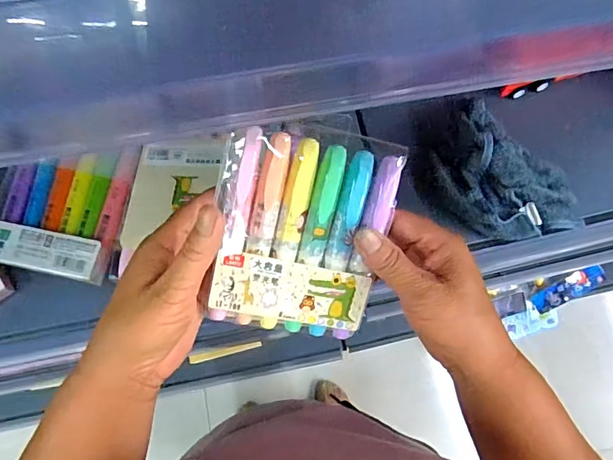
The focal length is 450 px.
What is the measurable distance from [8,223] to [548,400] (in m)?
0.487

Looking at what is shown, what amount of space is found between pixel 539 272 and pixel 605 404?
1.914 feet

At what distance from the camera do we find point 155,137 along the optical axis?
1.518ft

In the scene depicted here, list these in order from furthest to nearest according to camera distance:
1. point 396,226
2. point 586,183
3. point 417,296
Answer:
1. point 586,183
2. point 396,226
3. point 417,296

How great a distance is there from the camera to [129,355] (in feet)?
0.910

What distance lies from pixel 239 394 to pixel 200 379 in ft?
0.580

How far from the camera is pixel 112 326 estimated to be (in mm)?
281

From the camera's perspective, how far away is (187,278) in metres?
0.274

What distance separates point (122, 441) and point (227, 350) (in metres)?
0.973

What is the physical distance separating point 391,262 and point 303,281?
0.214ft

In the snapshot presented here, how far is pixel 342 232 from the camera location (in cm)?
32.0

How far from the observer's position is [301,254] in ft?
1.083

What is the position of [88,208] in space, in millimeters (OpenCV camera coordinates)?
(-215, -21, 446)

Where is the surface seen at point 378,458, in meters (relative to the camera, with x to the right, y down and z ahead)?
(0.044, 0.140, 0.278)

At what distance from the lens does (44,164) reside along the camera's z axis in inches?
18.21

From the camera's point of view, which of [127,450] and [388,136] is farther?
[388,136]

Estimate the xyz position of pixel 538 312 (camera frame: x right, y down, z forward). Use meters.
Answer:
(0.642, 0.228, 1.250)

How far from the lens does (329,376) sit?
1347 mm

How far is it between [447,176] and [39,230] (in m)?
0.416

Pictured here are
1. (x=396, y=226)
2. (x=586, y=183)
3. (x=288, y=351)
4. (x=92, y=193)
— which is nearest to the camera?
(x=396, y=226)

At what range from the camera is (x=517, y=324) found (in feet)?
4.167

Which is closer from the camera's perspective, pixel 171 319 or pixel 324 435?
pixel 171 319
